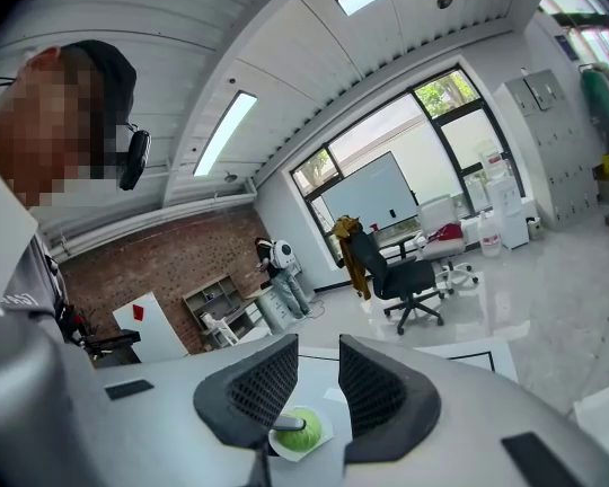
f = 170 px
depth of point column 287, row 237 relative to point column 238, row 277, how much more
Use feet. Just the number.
1.9
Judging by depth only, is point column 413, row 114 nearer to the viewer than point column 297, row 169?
Yes.
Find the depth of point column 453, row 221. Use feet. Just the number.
4.9
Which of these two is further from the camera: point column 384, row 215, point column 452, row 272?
point column 384, row 215
